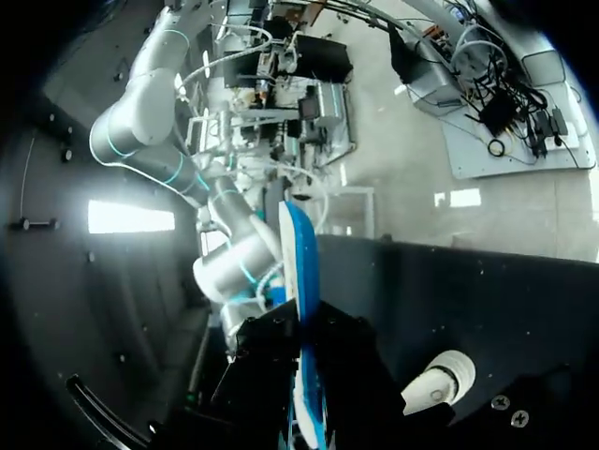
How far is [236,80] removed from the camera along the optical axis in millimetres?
1545

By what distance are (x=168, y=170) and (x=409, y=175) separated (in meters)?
1.223

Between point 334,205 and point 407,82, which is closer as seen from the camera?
point 407,82

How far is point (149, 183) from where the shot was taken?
293.2 centimetres

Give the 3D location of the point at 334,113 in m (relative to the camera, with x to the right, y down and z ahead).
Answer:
(0.272, -1.063, 1.579)

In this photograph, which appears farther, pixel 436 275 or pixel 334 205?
pixel 334 205

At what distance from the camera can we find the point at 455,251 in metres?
0.198

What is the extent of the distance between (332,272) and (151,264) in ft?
13.597

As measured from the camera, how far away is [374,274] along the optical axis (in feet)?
1.209

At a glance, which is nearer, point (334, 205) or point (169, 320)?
point (334, 205)

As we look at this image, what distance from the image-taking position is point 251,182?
4513mm

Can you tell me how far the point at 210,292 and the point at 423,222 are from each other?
3.677ft

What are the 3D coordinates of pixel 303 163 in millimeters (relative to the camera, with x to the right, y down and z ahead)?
(-18, -1071, 3072)

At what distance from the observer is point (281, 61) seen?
145.8 cm

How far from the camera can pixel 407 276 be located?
280 millimetres

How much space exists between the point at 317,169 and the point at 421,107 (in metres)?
1.952

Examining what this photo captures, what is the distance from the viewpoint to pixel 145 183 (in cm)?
278.8
